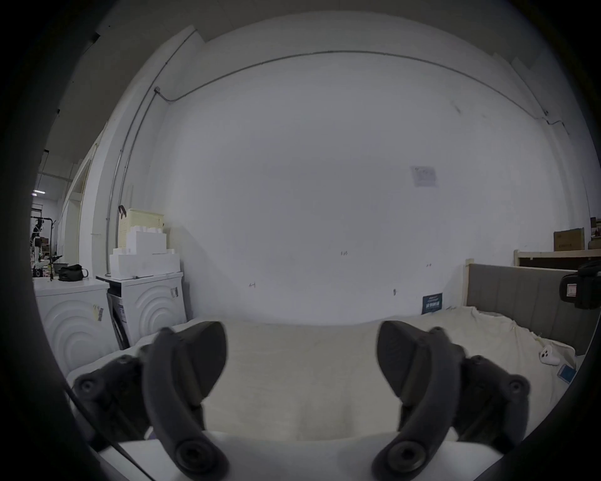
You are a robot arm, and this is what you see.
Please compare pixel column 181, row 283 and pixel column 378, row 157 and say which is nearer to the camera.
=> pixel column 378, row 157
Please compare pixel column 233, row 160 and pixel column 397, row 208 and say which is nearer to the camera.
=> pixel column 397, row 208
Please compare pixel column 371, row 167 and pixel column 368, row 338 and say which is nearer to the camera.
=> pixel column 368, row 338
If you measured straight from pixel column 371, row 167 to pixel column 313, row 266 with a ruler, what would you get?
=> about 31.4 in
